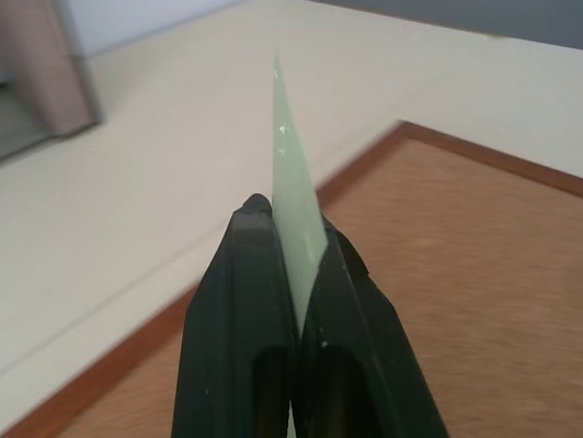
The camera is 19.1 centimeters above the table.
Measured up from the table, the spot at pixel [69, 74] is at 5.3 centimeters.
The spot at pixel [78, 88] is 3.8 centimeters above the table.
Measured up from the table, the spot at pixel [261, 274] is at 14.0 centimeters.
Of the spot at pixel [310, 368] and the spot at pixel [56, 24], the spot at pixel [310, 368] is higher.
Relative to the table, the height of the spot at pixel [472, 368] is 0.0 centimeters.
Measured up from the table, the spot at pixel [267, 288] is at 14.0 centimeters.
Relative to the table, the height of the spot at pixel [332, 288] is 13.8 centimeters.
